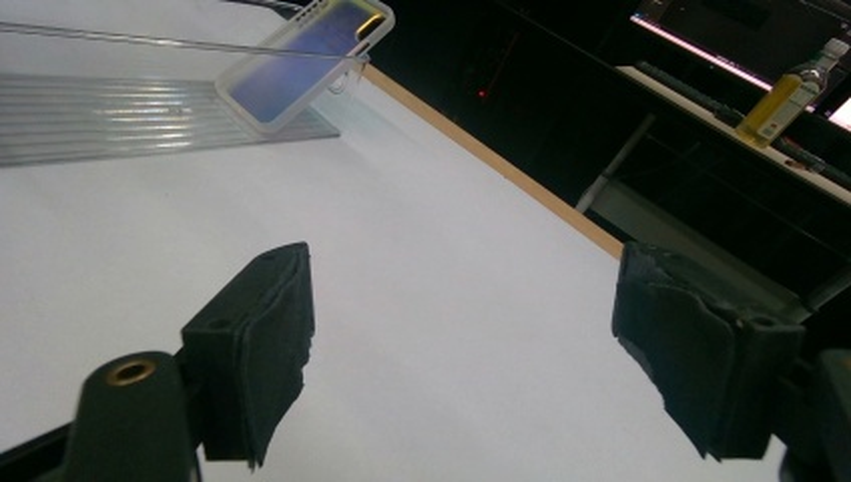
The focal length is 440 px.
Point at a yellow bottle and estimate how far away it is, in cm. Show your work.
Pixel: (801, 83)
Edge pixels: (780, 78), (806, 103)
Apparent size = sqrt((806 - 780)**2 + (103 - 78)**2) = 36 px
Actual size ~ 8.0 cm
Distance = focal length * actual size / apparent size = 440 * 8.0 / 36 = 97.8 cm
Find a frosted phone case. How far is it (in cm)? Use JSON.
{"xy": [269, 85], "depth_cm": 34.4}
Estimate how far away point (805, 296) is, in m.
1.435
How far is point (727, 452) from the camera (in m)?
0.070
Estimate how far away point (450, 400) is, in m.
0.223
